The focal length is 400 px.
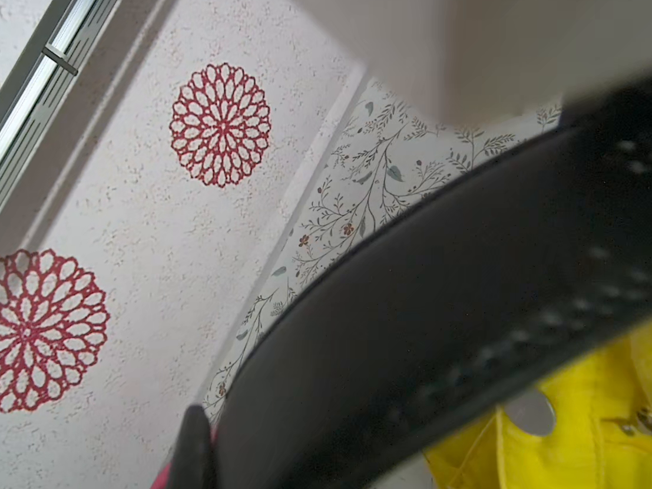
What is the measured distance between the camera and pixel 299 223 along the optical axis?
0.619m

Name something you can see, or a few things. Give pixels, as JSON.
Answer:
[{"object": "black belt", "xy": [485, 278]}]

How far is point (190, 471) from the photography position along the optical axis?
7.1 centimetres

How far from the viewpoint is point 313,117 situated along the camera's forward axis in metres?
0.638

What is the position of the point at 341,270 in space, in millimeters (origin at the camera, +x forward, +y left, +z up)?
(70, -2, -4)

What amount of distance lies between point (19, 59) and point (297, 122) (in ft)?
1.327

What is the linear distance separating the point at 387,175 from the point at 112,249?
380 millimetres

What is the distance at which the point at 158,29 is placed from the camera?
0.448m

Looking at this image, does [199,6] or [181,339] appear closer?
[199,6]

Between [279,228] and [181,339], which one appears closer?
[181,339]

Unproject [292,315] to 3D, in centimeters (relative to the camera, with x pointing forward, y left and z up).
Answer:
(7.2, 0.7, -1.2)

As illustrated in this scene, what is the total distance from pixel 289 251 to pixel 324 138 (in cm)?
18.6

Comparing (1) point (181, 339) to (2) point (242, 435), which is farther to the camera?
(1) point (181, 339)

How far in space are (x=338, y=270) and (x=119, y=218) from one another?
0.495m

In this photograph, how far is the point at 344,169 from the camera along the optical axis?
603 mm

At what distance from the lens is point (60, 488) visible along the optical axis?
528 mm

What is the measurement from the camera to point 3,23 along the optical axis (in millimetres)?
334

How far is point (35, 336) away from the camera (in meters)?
0.450
